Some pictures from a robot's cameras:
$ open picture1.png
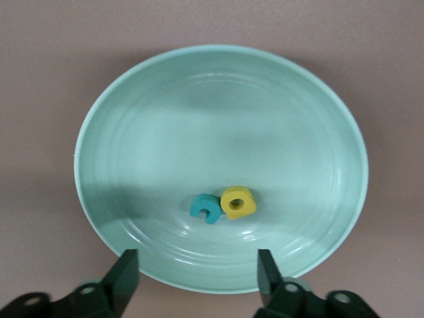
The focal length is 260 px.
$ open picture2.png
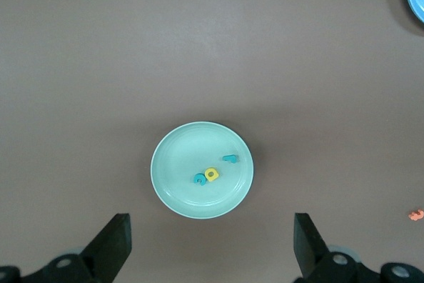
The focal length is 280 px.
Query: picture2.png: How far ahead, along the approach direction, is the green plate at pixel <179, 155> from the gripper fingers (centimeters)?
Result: 38.1 cm
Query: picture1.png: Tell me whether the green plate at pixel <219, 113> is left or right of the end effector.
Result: Right
